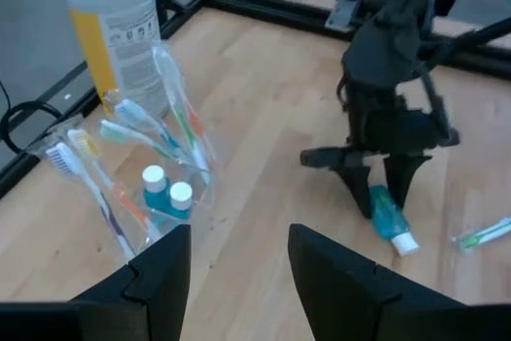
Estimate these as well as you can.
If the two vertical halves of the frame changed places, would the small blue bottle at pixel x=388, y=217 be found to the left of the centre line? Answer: yes
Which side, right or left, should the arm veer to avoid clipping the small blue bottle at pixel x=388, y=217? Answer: left
